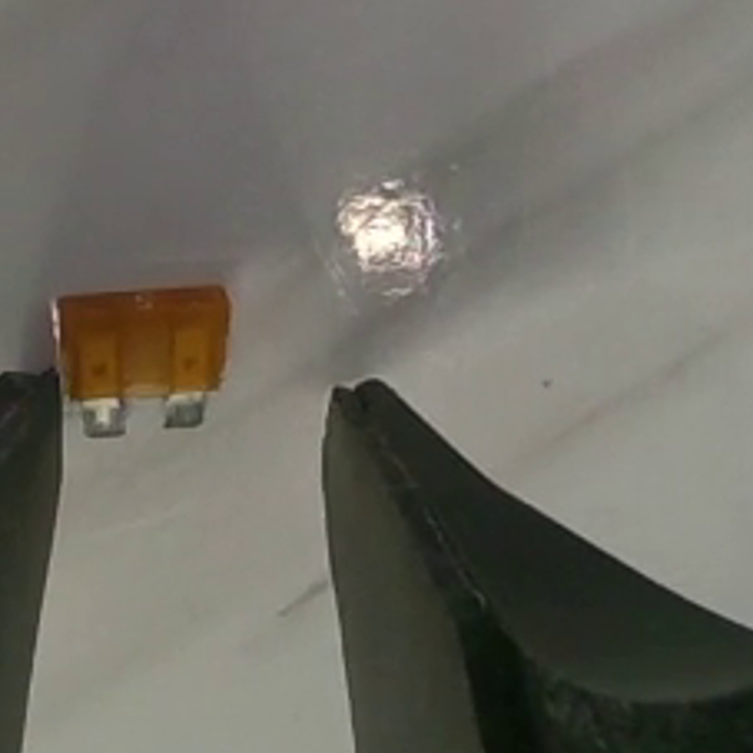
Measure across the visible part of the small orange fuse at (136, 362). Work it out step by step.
Actual size: about 1.8 cm
Edge pixels: (61, 368), (223, 356)
Size in the image = sqrt((223 - 61)^2 + (368 - 356)^2) = 162 px
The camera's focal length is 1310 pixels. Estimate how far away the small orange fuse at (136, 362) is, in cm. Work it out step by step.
Depth = focal length * actual size / size in the image = 1310 * 1.8 / 162 = 14.6 cm
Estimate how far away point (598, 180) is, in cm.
15.1
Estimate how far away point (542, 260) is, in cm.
15.5
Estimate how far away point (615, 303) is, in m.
0.159
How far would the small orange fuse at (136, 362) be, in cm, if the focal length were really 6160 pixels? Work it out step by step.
Depth = focal length * actual size / size in the image = 6160 * 1.8 / 162 = 68.4 cm
